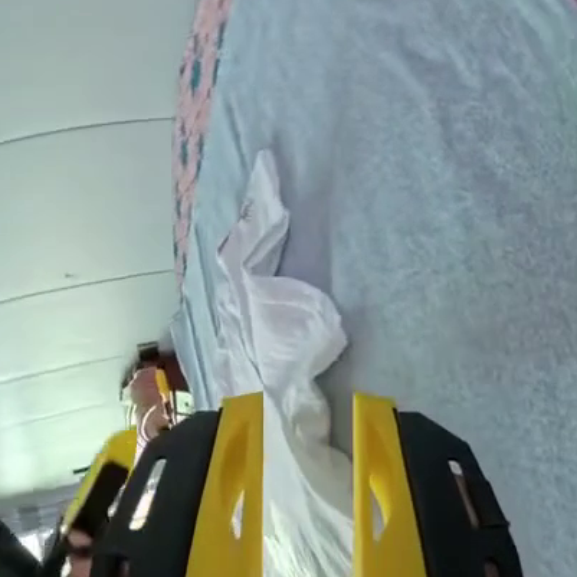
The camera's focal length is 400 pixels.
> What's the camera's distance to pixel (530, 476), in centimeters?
11.8
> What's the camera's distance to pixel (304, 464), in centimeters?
26.9
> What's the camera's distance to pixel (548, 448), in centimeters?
11.2
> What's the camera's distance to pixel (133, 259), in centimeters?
135.0
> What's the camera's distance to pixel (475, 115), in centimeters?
13.8
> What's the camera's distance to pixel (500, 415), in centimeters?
13.3
